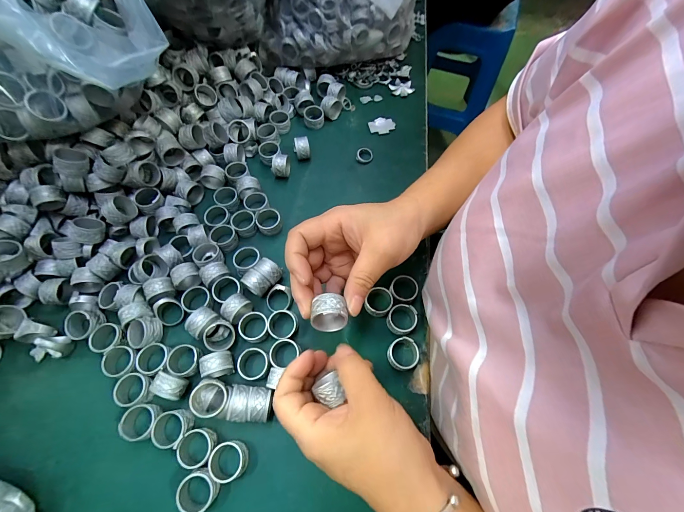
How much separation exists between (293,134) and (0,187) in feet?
1.084

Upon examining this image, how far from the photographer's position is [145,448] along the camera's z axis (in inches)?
9.99

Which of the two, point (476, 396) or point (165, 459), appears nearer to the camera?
point (476, 396)

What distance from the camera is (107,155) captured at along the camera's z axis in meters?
0.304

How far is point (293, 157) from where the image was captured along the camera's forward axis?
39.8 cm

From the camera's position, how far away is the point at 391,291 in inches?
11.72

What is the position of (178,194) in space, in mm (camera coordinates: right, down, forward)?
(-191, -71, 346)

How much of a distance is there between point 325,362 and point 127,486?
0.626 ft

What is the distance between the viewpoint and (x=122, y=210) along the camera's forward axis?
328 millimetres

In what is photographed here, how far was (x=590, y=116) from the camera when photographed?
0.522 ft

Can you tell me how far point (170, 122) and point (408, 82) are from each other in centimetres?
33.3

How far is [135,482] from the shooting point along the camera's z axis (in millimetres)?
244

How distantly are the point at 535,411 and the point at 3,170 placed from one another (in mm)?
480

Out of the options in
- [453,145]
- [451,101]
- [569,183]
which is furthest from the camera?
[451,101]

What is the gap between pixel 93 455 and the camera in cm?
25.1

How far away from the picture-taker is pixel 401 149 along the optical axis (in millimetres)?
407

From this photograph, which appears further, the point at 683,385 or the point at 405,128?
the point at 405,128

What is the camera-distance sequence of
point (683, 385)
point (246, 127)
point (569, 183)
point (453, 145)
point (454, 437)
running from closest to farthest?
point (683, 385) < point (569, 183) < point (454, 437) < point (453, 145) < point (246, 127)

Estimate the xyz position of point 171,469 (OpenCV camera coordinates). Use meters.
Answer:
(-0.142, 0.177, 0.247)

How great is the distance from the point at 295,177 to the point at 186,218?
0.138 meters

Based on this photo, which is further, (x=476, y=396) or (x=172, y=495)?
(x=172, y=495)

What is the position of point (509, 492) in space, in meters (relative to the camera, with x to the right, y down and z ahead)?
(0.085, 0.121, 0.151)

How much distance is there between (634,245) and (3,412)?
471 millimetres
